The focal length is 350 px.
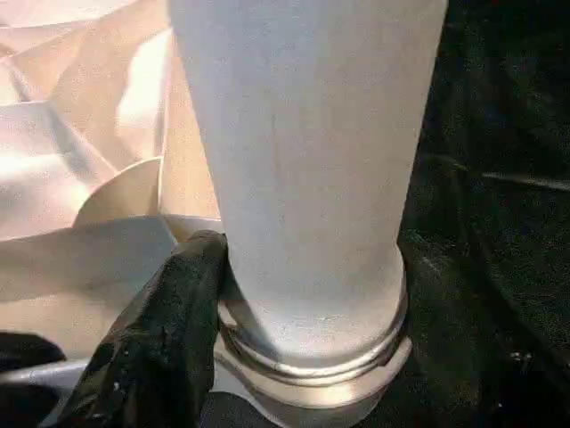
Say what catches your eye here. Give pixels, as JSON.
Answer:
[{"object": "leg", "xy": [303, 160]}]

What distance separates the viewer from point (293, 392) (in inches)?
3.23

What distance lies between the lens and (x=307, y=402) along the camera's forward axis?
0.081m
